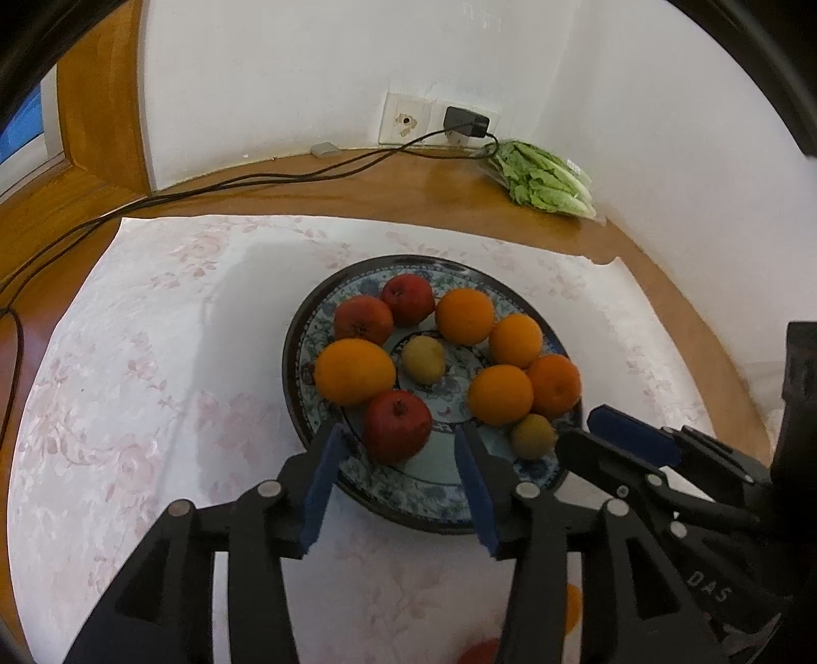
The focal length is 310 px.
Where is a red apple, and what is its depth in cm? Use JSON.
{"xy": [398, 418], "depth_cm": 12.5}
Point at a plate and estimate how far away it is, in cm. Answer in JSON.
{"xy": [421, 494], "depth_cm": 13.0}
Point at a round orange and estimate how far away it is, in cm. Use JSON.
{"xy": [500, 393], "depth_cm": 14.7}
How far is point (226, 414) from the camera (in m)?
0.139
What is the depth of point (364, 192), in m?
0.315
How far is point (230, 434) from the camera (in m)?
0.134
